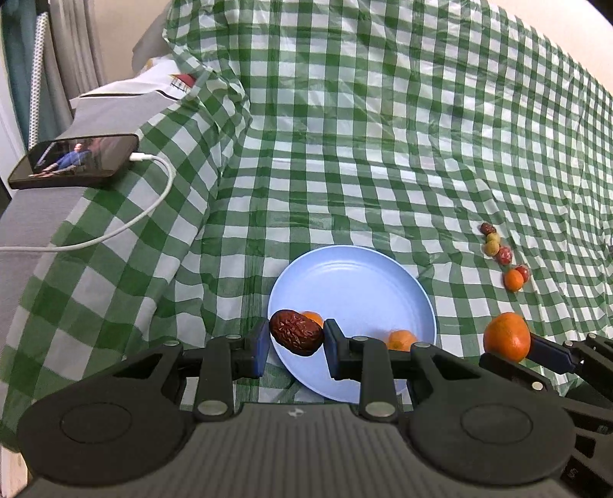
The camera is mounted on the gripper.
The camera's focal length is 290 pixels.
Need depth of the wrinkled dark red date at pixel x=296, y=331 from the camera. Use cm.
12.9 cm
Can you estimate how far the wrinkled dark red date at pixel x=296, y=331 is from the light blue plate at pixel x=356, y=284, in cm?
24.0 cm
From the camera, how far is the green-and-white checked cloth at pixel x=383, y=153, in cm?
54.8 cm
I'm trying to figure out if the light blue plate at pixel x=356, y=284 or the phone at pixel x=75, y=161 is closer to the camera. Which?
The phone
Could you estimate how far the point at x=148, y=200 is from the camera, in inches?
10.4 in
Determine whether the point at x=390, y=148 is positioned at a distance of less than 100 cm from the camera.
Yes
